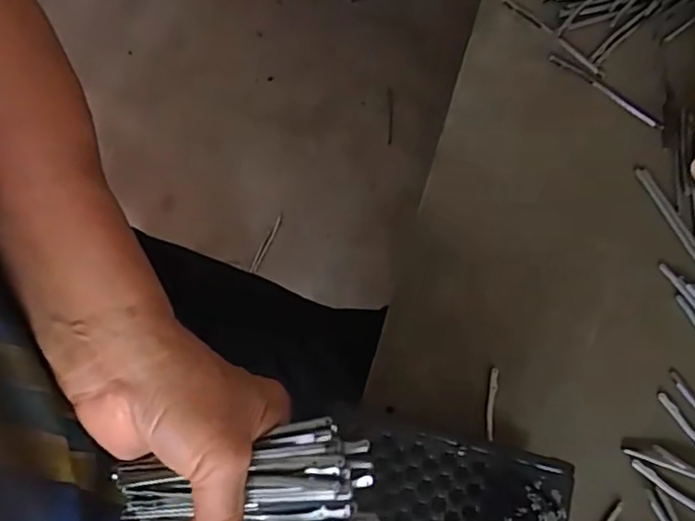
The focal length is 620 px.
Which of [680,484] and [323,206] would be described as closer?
[680,484]

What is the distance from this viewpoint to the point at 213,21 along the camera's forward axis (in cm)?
107.1

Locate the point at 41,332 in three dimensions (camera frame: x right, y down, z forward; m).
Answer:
(-0.135, 0.032, 0.275)

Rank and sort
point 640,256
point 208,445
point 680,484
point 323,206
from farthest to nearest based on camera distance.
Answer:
1. point 323,206
2. point 640,256
3. point 680,484
4. point 208,445

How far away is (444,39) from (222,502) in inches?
38.96

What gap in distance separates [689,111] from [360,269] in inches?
21.91

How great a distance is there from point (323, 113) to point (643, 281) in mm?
698

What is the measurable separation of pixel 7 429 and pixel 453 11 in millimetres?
1037

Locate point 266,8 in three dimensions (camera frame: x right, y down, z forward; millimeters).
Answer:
(-140, -436, 1076)

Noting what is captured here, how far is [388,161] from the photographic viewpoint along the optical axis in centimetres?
103.8

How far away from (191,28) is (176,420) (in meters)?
0.952

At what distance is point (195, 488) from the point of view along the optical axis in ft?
0.879

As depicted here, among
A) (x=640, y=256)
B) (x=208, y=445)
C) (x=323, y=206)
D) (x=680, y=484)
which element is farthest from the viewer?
(x=323, y=206)

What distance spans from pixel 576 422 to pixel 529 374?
0.151 ft

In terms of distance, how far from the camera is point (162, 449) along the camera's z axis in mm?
268

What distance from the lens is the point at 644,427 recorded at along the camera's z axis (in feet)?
1.433

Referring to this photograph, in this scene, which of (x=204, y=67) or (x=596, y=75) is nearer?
(x=596, y=75)

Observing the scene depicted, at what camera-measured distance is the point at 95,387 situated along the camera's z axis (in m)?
0.267

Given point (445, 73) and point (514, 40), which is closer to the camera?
point (514, 40)

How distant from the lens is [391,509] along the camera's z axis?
33.5 centimetres

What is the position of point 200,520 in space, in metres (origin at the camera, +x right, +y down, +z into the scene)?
(-0.064, 0.113, 0.270)

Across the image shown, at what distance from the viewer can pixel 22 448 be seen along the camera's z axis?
258 mm

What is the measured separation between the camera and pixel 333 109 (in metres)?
1.054
